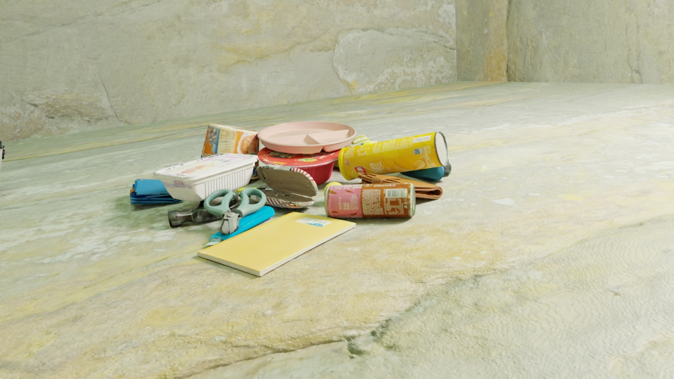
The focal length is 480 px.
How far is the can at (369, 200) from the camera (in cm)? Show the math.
Edge pixels: (324, 200), (415, 200)
Physical span parallel to the image plane ≈ 15.3 cm
Apparent span = 415 - 324 = 91 px
Depth = focal length · physical span / apparent span = 480 · 15.3 / 91 = 80.7 cm
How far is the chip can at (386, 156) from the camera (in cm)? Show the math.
Edge pixels: (338, 158), (447, 152)
Physical span parallel to the image plane ≈ 21.9 cm
Apparent span = √((447 - 338)² + (158 - 152)²) = 109 px
Depth = focal length · physical span / apparent span = 480 · 21.9 / 109 = 96.4 cm
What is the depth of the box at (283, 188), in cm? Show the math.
Edge pixels: (258, 188), (317, 188)
Physical span parallel to the image plane ≈ 11.4 cm
Apparent span = 317 - 258 = 59 px
Depth = focal length · physical span / apparent span = 480 · 11.4 / 59 = 92.7 cm
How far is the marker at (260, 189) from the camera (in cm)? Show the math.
Edge pixels: (237, 192), (279, 190)
Physical span parallel to the image plane ≈ 9.1 cm
Apparent span = √((279 - 237)² + (192 - 190)²) = 42 px
Depth = focal length · physical span / apparent span = 480 · 9.1 / 42 = 104.0 cm
